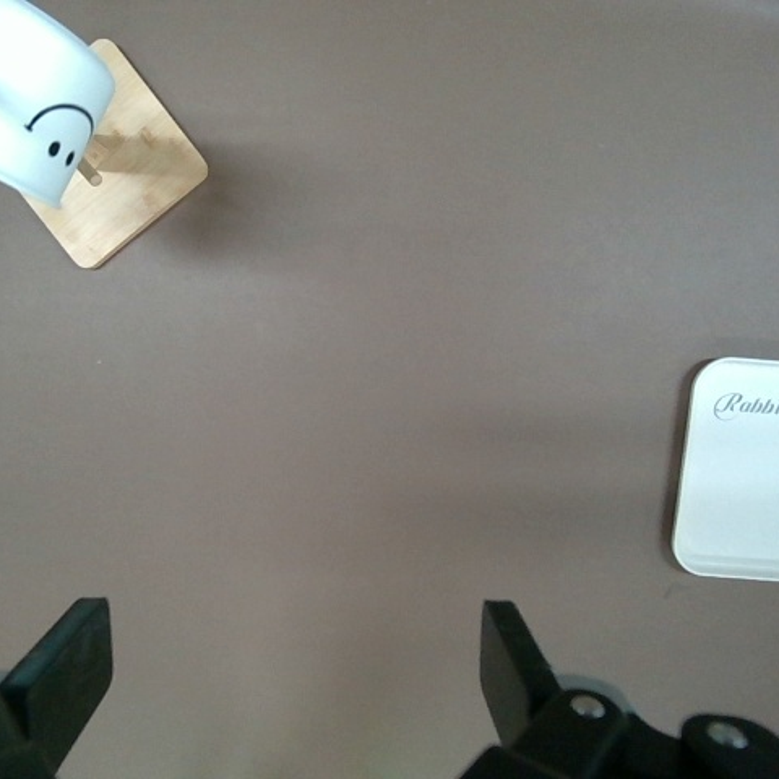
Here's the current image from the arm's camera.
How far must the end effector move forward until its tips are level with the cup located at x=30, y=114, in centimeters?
18.9 centimeters
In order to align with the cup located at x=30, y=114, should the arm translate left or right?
left
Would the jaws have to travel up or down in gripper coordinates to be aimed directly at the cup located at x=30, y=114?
up
